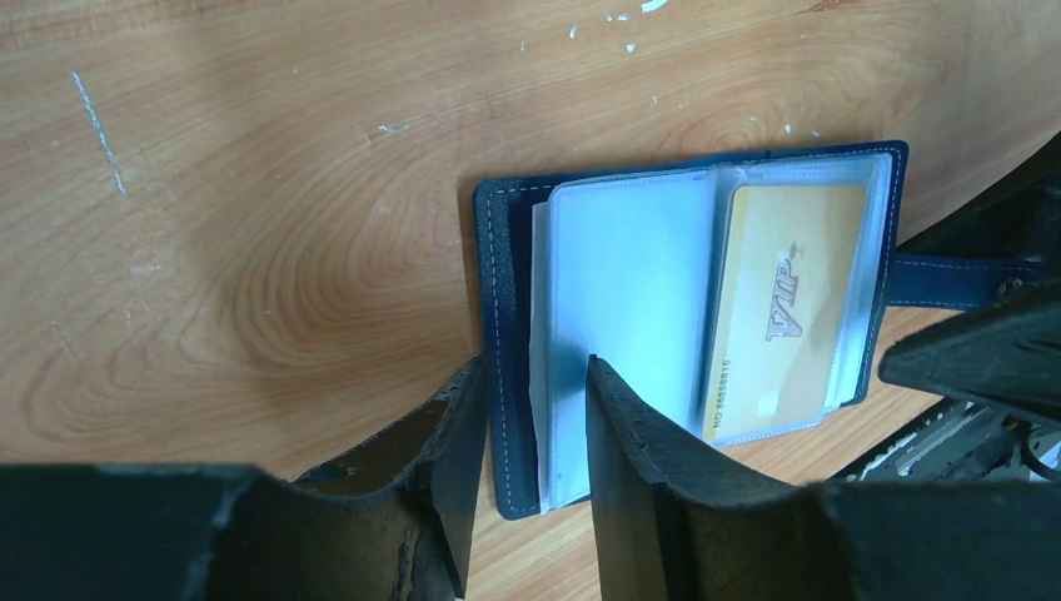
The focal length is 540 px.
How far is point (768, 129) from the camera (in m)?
0.176
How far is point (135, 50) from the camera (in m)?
0.101
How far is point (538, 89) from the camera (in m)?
0.138
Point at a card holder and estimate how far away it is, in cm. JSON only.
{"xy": [918, 281], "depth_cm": 20.2}
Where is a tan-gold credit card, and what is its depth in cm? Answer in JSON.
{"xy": [793, 222], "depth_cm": 16.8}
